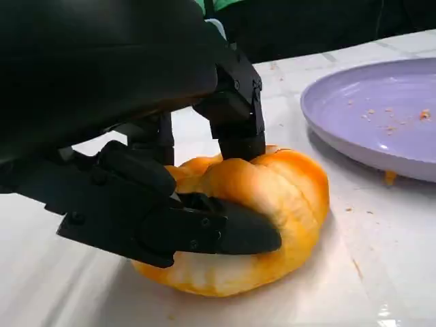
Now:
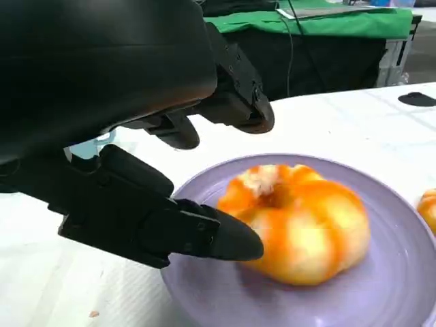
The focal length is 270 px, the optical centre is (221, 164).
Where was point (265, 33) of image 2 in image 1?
out of view
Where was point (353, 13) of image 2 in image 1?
out of view
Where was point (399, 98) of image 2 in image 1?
out of view
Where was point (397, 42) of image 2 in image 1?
out of view
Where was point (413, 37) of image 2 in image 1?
out of view
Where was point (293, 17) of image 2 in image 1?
out of view
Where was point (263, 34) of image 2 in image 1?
out of view
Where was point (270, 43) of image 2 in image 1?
out of view
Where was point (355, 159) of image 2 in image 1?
out of view
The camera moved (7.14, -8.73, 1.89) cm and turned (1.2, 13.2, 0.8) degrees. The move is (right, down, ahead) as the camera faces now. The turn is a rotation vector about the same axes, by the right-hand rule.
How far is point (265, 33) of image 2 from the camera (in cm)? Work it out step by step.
Match in image 1: out of view, so can't triangulate
Estimated depth ≈ 69.1 cm
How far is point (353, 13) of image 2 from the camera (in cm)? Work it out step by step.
Match in image 1: out of view, so can't triangulate
Estimated depth ≈ 73.2 cm
